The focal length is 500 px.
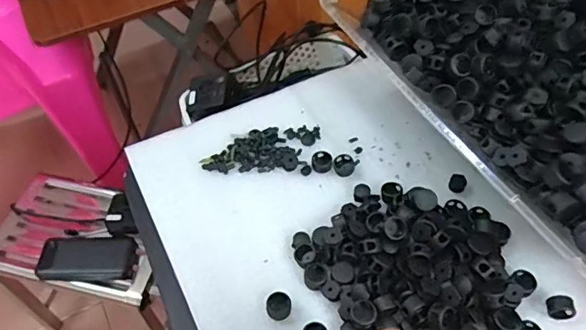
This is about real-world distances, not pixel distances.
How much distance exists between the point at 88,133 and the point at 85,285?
36.8 centimetres

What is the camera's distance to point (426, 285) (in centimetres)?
32.8

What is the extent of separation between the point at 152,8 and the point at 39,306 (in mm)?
655

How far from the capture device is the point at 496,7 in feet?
1.239

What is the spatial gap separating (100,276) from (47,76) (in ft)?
1.405

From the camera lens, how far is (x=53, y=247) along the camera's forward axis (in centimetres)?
86.6

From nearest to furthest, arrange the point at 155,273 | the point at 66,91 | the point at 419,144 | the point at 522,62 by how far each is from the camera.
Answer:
1. the point at 522,62
2. the point at 419,144
3. the point at 155,273
4. the point at 66,91

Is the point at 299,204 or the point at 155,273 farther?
the point at 155,273

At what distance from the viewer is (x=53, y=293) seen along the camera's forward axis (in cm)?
105.8

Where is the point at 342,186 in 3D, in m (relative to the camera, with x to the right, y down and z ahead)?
(0.040, 0.017, 0.409)

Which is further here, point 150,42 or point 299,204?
point 150,42

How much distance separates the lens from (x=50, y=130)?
1.505 meters

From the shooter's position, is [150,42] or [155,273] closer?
[155,273]

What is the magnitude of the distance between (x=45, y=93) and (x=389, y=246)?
89.2 centimetres

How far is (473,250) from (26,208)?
86.3cm

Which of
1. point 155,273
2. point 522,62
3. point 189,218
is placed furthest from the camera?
point 155,273

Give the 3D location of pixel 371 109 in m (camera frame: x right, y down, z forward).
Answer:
(0.072, -0.050, 0.459)

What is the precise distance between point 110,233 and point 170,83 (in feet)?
1.444

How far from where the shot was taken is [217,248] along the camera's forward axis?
1.234 feet

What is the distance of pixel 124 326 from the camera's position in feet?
3.888

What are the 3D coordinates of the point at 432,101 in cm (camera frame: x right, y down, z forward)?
(10.5, -4.8, 37.8)

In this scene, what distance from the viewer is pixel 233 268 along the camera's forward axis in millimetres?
367

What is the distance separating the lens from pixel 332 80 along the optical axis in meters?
0.485
